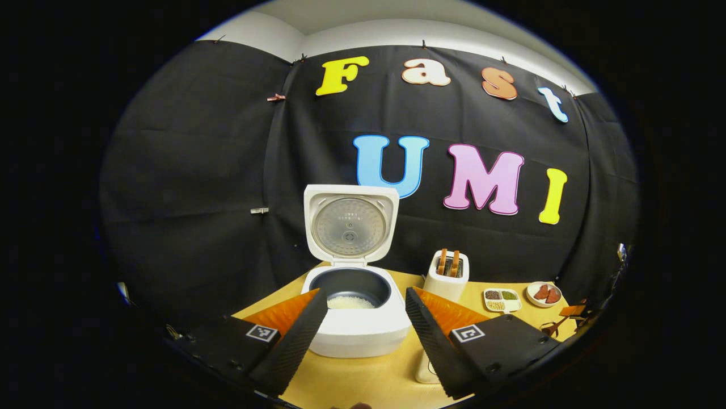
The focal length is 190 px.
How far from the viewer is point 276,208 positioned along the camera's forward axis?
888 mm

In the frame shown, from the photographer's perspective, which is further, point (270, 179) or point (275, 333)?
point (270, 179)

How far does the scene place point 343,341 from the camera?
223 millimetres

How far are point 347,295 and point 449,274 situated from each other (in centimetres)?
31.2

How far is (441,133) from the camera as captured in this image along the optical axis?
0.650 meters

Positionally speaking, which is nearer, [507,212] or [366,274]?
[366,274]

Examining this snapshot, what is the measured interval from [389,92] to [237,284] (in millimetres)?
1330

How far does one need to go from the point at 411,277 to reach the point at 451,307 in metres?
0.656

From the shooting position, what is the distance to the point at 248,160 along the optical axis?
750mm

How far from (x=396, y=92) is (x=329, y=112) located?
1.138 ft

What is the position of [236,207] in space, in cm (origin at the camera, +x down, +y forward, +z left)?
(-0.7, 72.2, 61.6)

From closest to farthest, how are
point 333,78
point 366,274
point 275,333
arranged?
1. point 275,333
2. point 366,274
3. point 333,78

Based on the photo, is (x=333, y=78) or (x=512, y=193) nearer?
(x=512, y=193)

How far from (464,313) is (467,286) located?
66.2cm

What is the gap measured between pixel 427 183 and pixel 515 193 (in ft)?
1.343

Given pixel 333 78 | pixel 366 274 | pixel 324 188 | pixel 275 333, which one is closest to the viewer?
pixel 275 333

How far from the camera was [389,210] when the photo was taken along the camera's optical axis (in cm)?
46.5

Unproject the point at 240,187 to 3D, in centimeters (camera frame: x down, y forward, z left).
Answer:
(-12.1, 73.5, 60.0)

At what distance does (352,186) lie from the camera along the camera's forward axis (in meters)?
0.435

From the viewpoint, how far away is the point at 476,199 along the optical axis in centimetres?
63.6

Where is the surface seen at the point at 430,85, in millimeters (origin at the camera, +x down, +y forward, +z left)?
(-653, 616, -310)

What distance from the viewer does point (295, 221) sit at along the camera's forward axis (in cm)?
88.4

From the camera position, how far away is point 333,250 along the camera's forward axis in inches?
19.49
